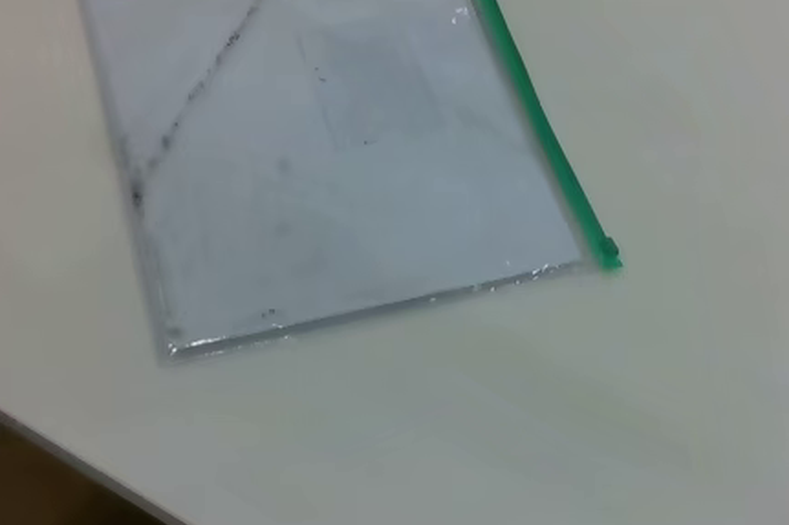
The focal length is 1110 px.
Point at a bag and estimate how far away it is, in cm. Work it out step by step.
Position in the image: (324, 119)
Endpoints: (114, 148), (523, 64)
Span in the image = √((523 - 114)² + (148 - 64)²) = 418 px
Real span ≈ 23.6 cm
Distance from the camera = focal length · real span / span in the image = 1110 · 23.6 / 418 = 62.7 cm
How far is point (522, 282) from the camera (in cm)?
57.2
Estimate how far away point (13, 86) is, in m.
0.618
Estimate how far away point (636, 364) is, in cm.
54.9
